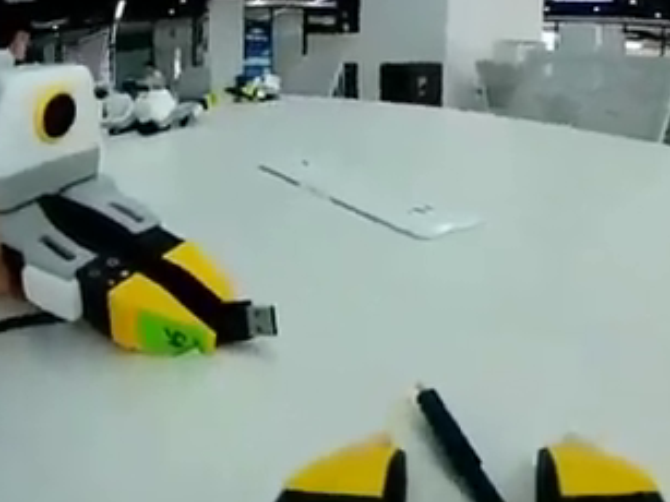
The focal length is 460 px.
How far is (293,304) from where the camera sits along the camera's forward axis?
0.22m

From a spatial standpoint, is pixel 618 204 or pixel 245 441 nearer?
pixel 245 441

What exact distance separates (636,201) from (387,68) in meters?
2.70

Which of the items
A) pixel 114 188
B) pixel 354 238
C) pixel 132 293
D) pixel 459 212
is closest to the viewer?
pixel 132 293

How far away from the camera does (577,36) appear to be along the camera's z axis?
6.570 feet

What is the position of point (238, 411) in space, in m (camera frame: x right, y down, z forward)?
(-0.036, 0.055, 0.154)

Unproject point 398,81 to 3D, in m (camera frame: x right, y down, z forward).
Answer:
(0.361, -1.055, 2.735)

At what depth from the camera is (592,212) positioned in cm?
31.6

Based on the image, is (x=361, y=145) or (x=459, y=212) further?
(x=361, y=145)

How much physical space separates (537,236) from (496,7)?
3.17 metres

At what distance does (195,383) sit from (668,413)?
0.568ft

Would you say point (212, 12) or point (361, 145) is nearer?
point (361, 145)

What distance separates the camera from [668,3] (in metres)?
3.63

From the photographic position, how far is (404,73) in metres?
2.67

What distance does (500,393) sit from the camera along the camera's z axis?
0.15 m

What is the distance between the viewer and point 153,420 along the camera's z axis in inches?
5.90

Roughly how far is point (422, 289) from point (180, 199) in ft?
0.90

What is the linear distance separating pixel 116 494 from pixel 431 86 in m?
2.94

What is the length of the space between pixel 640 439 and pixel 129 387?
18.5 cm

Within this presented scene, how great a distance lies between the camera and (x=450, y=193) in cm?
37.9

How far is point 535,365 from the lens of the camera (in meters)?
0.16

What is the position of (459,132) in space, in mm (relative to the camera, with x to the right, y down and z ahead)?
(199, -196, 719)

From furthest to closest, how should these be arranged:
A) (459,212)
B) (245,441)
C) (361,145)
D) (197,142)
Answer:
(197,142) → (361,145) → (459,212) → (245,441)
